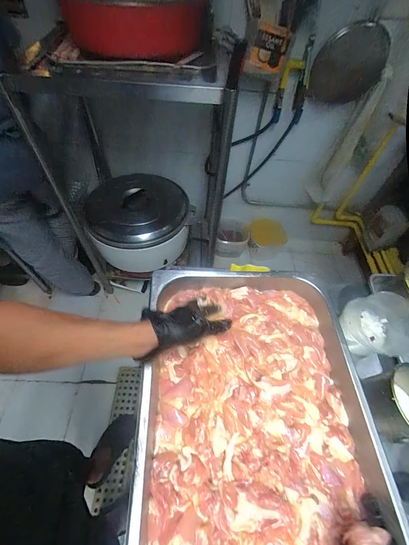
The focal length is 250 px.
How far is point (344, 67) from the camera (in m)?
0.897
